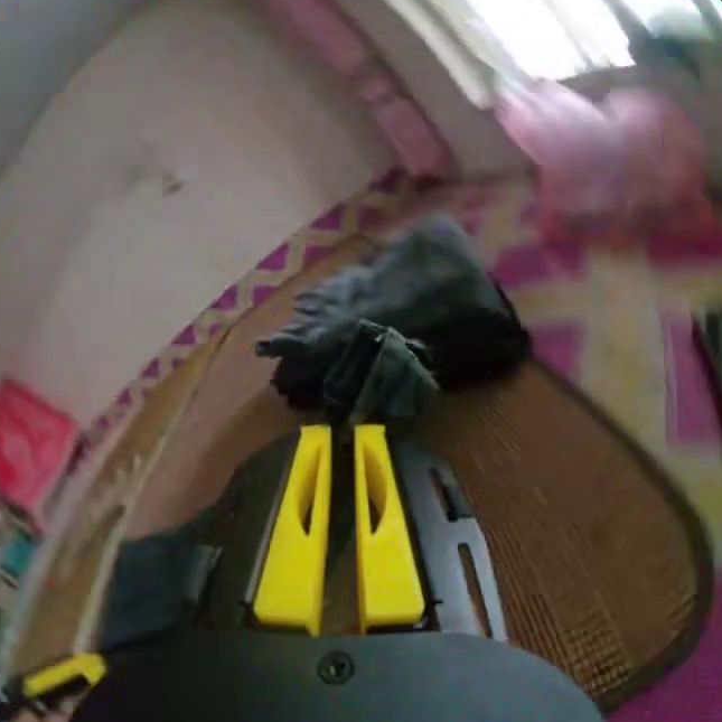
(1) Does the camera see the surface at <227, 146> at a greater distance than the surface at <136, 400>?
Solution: no
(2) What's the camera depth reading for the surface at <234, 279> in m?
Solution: 2.49 meters
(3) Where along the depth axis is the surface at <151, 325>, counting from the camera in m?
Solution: 2.48 meters
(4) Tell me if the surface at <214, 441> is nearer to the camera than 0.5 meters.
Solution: no
